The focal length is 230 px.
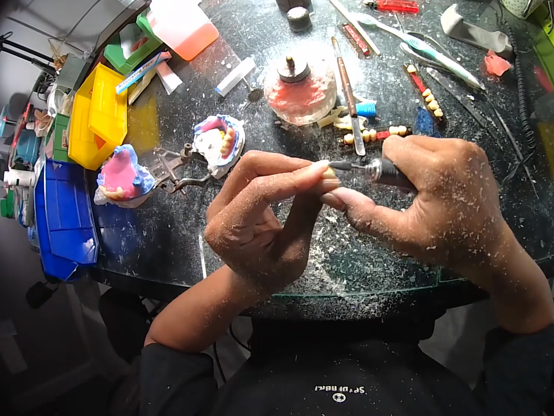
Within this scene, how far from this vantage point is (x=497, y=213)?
10.0cm

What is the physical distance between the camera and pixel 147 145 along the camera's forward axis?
0.311m

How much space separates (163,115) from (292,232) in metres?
0.289

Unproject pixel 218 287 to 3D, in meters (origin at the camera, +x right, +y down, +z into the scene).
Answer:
(-0.055, 0.073, 0.201)

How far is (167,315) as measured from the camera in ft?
0.771

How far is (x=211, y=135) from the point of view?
0.258 meters

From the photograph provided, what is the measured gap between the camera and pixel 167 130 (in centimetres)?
29.8

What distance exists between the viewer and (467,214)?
0.099m

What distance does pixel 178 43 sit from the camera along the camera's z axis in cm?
24.9

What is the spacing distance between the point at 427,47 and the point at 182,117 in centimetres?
33.7

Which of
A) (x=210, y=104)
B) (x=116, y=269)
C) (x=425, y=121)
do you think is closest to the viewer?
(x=425, y=121)

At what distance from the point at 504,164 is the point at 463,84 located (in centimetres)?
11.5

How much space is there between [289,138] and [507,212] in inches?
11.25

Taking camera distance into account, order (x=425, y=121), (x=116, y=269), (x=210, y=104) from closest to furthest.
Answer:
1. (x=425, y=121)
2. (x=210, y=104)
3. (x=116, y=269)

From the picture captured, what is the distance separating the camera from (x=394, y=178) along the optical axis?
5.13 inches

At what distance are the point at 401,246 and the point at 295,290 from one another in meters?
0.151

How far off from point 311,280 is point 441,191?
0.173 m

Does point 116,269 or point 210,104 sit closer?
point 210,104

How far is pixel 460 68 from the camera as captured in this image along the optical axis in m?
0.168

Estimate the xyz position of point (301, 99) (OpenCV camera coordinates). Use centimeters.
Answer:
(2.1, -10.1, 19.8)

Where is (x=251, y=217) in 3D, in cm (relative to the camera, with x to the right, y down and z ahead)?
(-1.5, 0.5, 13.4)

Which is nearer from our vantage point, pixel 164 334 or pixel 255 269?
pixel 255 269

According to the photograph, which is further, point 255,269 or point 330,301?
point 330,301
